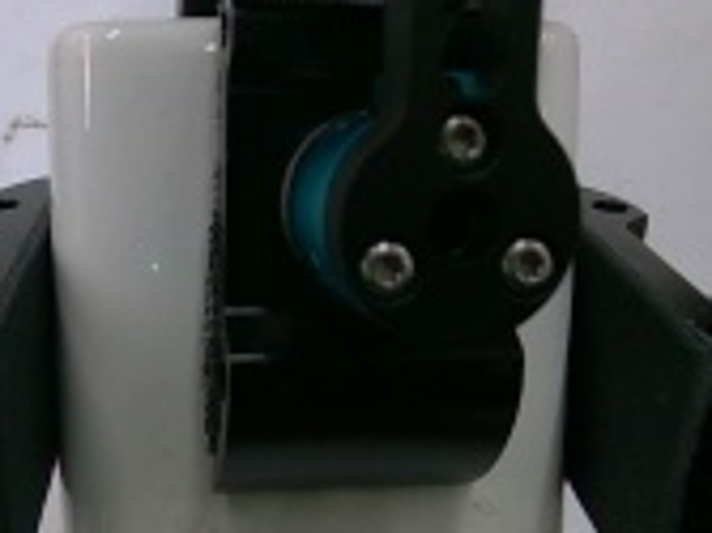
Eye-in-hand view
How far does the camera sit from the spot at pixel (304, 100) (centimetres)? 7 cm
Find the real distance, not the image one, between the spot at pixel (100, 364) and the spot at pixel (462, 437). Give it in centimetres. 3 cm
Answer this for the image: the spot at pixel (603, 138) closer to the camera than the spot at pixel (100, 364)? no
Checking: how far is the spot at pixel (181, 215) from my camera right now (centimetres)? 8 cm
What's the straight distance from the spot at pixel (603, 138) over to the spot at pixel (6, 449) (centimetres)? 21 cm
How far does the spot at pixel (142, 275) lie from the point of view of this shot (centimetres)? 8 cm
Where along the depth axis is the spot at pixel (462, 437), counting from the camera (centimetres)? 8 cm
Report the depth value at the spot at pixel (6, 449). Give it in centimetres. 7 cm
